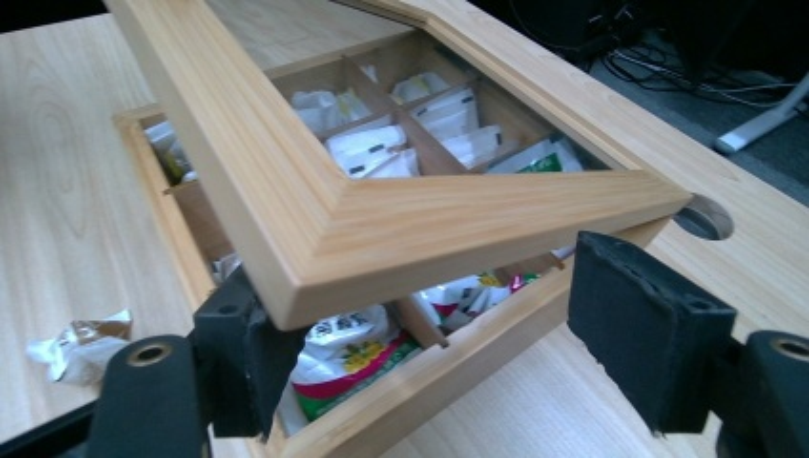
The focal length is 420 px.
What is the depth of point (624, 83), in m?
1.644
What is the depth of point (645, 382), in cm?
7.2
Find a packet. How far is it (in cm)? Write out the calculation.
Pixel: (357, 346)
Edge pixels: (293, 386), (392, 322)
Span in pixels = √((392 − 293)² + (386 − 322)²) = 118 px
Real span ≈ 5.1 cm
Distance from the camera = focal length × real span / span in pixels = 420 × 5.1 / 118 = 18.2 cm
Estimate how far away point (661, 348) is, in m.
0.069
